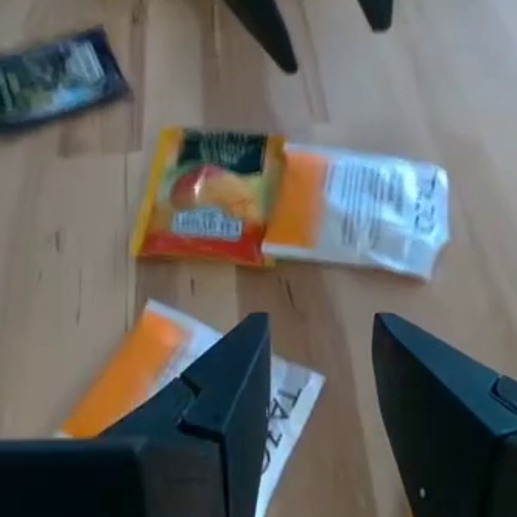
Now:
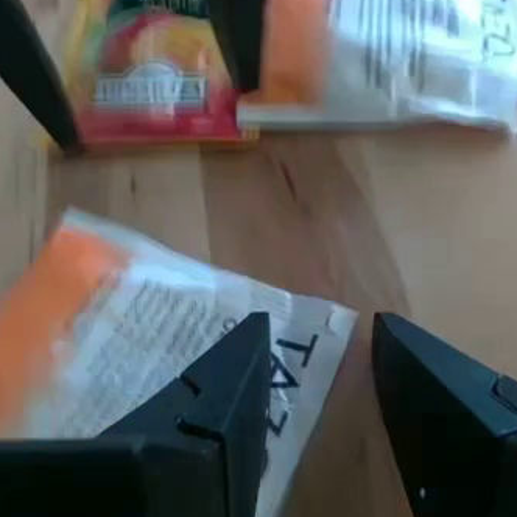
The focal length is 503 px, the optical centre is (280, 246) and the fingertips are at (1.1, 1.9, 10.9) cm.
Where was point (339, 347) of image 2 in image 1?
[312, 398]
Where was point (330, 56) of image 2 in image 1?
[322, 216]
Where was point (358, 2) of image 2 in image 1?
[343, 181]
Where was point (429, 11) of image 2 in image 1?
[385, 193]
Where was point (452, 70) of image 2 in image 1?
[395, 237]
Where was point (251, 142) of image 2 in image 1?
[269, 267]
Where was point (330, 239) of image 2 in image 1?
[313, 334]
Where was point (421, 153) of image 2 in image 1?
[371, 286]
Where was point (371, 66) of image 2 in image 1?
[346, 227]
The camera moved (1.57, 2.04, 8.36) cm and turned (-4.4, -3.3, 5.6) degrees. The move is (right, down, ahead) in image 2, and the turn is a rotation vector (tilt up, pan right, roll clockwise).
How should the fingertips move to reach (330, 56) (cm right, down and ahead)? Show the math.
Match in image 1: (322, 216)
Lens distortion: small
With the camera's turn undone = (322, 216) rotated by (4.4, 3.3, -5.6) degrees = (347, 171)
Disparity in y = 171 - 56 = 115 px
Pixels from centre = 171 - 246 = -75 px
Depth = (focal length * move down - pixels from centre * move ahead) / disparity = (503 * 2.04 - (-75) * 8.36) / 115 = (1026.12 - (-627)) / 115 = 1653.12 / 115 = 14.4 cm
Right of the camera = (x - centre x) * depth / focal length = (330 - 280) * 14.4 / 503 = 1.4 cm
Down from the camera = (y - centre y) * depth / focal length = (56 - 246) * 14.4 / 503 = -5.4 cm
From the fingertips = (right, down, depth) - fingertips = (1.4, -5.4, 14.4) - (1.1, 1.9, 10.9) = (0.3, -7.3, 3.5) cm
If I closed now, would that point be between the fingertips? no
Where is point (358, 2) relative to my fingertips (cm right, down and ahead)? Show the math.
Match in image 1: (343, 181)
Lens distortion: small
With the camera's turn undone = (343, 181) rotated by (4.4, 3.3, -5.6) degrees = (365, 133)
Disparity in y = 133 - 2 = 131 px
Pixels from centre = 133 - 246 = -113 px
Depth = (focal length * move down - pixels from centre * move ahead) / disparity = (503 * 2.04 - (-113) * 8.36) / 131 = (1026.12 - (-944.68)) / 131 = 1970.8 / 131 = 15.0 cm
Right of the camera = (x - centre x) * depth / focal length = (358 - 280) * 15.0 / 503 = 2.3 cm
Down from the camera = (y - centre y) * depth / focal length = (2 - 246) * 15.0 / 503 = -7.3 cm
From the fingertips = (right, down, depth) - fingertips = (2.3, -7.3, 15.0) - (1.1, 1.9, 10.9) = (1.2, -9.2, 4.1) cm
If I closed now, would that point be between the fingertips? no
